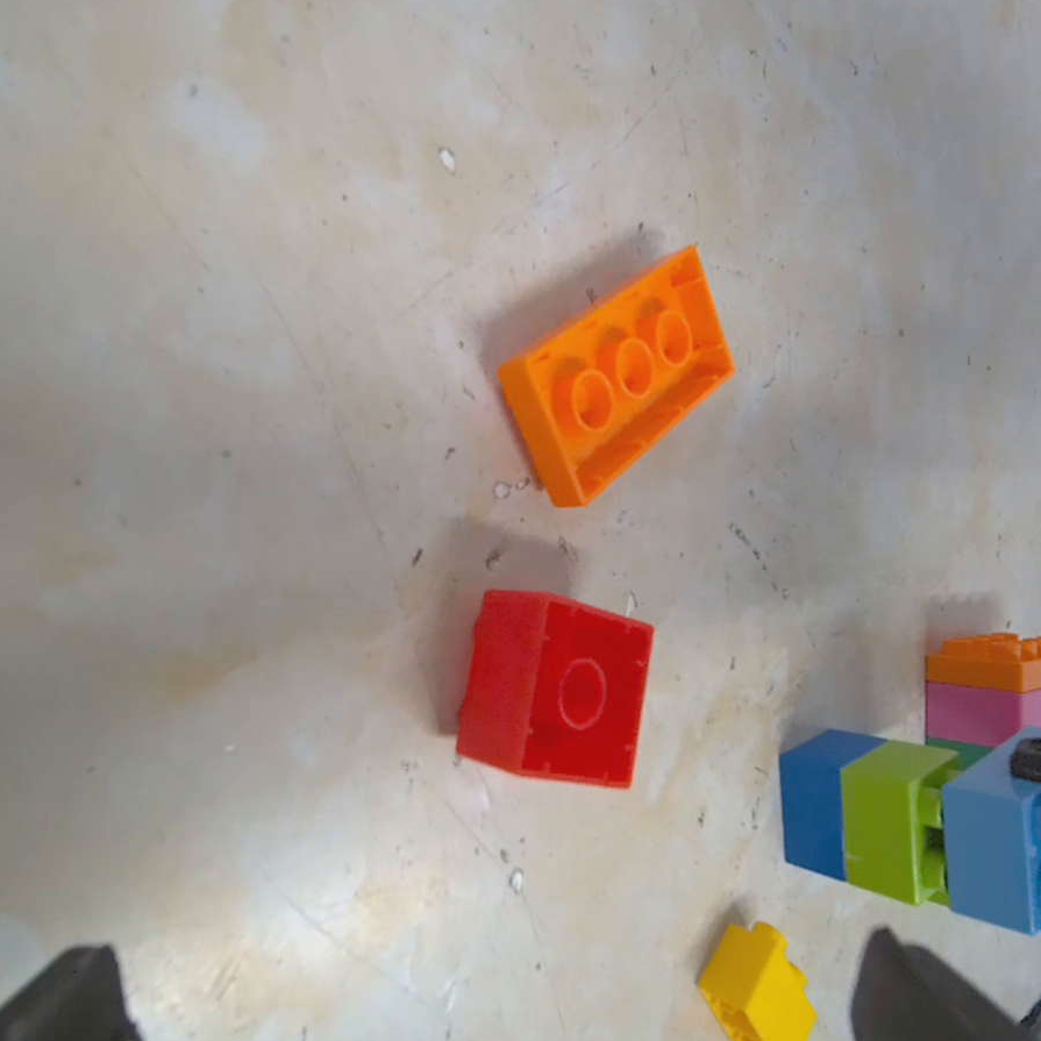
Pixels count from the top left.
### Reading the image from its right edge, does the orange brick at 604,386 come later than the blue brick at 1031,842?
yes

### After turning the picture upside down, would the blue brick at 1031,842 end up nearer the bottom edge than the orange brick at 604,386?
no

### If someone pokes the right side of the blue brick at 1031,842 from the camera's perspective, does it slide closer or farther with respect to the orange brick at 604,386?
closer

